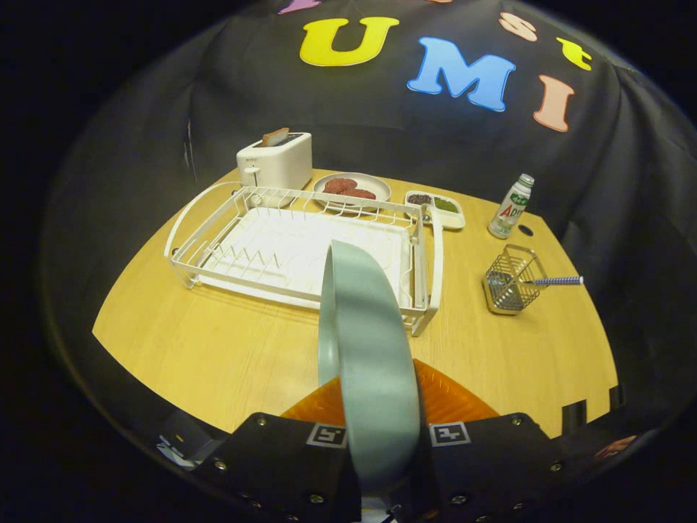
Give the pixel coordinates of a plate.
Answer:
[369,349]

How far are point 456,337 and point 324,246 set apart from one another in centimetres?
29.9

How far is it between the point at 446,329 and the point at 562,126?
1014 mm

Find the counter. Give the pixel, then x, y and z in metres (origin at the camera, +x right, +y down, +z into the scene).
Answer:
[228,357], at (-0.178, 0.148, 0.282)

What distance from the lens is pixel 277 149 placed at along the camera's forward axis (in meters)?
0.458

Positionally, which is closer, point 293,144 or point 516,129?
point 293,144

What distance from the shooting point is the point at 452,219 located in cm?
54.2

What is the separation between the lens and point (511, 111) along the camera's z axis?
535 mm

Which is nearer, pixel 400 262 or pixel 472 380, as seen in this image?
pixel 472 380

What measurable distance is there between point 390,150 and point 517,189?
0.479 m

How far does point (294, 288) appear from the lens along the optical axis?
381 millimetres

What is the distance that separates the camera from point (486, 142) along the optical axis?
0.652 meters

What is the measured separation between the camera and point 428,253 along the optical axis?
456mm

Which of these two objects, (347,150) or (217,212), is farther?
(347,150)

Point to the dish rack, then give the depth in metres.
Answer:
[301, 247], 0.455 metres

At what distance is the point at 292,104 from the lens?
0.650 meters

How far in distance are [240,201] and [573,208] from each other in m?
1.272

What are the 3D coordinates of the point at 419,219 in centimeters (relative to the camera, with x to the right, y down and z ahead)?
(13.4, -9.4, 43.8)

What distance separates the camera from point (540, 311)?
0.335 meters

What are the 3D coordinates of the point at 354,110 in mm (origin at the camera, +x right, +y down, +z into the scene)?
(-11, -582, 653)
